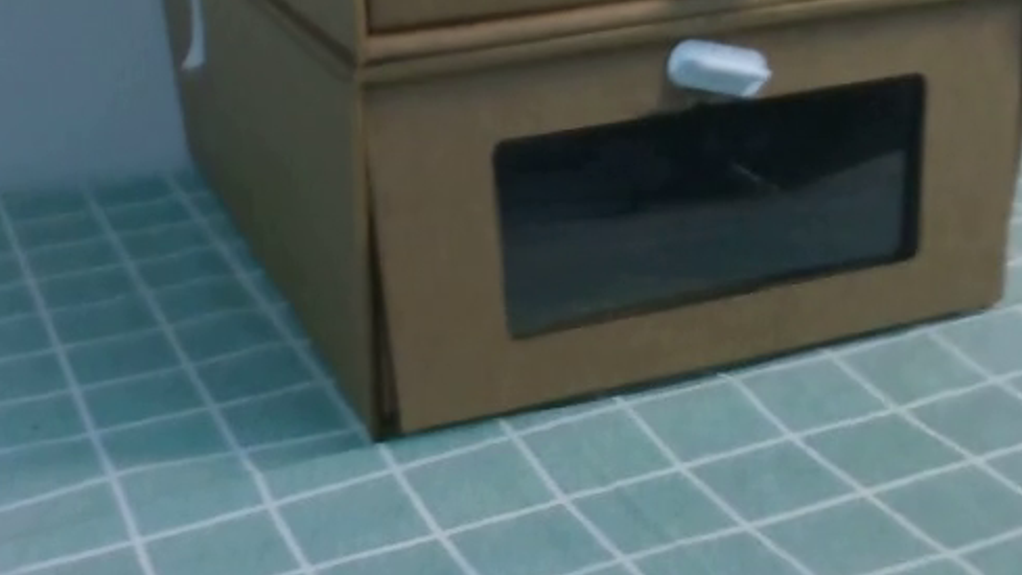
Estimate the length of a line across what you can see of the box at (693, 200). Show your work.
True span ≈ 34.6 cm
Opposite edges: (206, 174), (1007, 218)
Span in the image = √((1007 − 206)² + (218 − 174)²) = 802 px
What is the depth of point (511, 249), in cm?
42.6
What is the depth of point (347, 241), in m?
0.417
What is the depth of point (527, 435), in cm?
44.2
